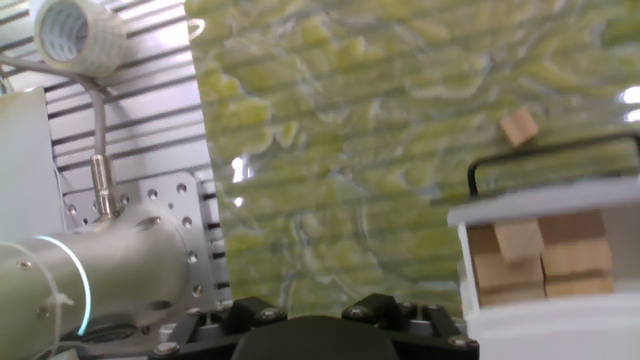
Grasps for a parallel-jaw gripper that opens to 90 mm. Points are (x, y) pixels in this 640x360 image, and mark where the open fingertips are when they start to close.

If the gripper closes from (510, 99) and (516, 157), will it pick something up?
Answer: Yes

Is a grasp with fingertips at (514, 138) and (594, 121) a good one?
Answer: No

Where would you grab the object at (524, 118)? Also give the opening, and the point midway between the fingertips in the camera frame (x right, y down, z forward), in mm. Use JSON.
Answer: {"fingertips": [[495, 141], [538, 114]], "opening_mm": 51, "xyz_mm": [212, -52, 497]}

